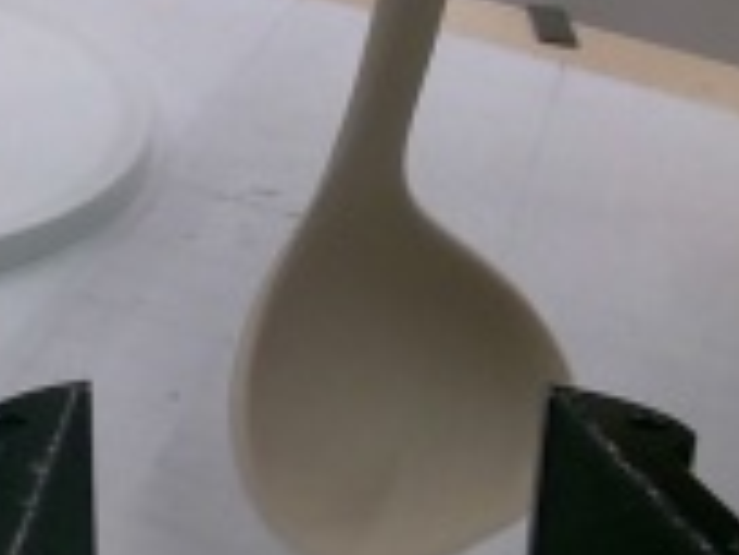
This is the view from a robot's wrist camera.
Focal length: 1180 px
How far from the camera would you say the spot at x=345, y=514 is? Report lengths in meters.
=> ~0.237 m
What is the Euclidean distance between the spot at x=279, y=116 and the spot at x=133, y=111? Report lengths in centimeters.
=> ~6.7 cm
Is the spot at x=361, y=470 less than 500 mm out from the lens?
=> yes
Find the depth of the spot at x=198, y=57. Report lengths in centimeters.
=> ~51.3 cm
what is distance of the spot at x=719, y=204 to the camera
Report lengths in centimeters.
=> ~49.9 cm
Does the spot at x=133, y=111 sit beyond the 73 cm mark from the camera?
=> no
